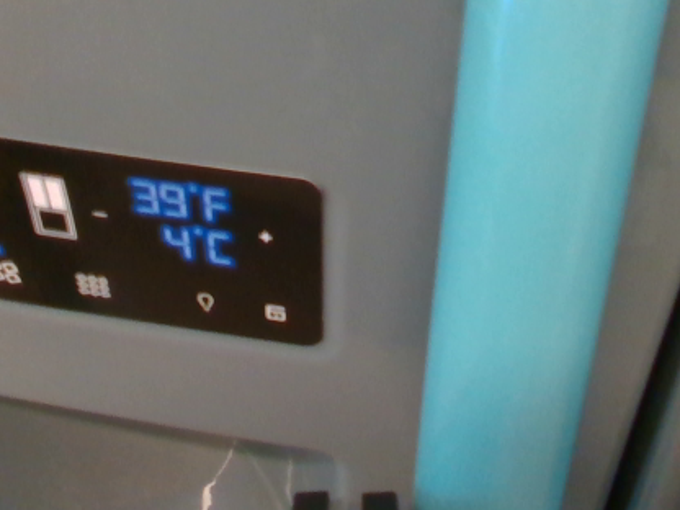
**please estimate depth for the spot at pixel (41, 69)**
roughly 151 mm

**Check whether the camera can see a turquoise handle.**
yes

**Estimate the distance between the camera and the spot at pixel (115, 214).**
roughly 162 mm

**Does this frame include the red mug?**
no

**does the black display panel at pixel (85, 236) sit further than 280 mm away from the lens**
no

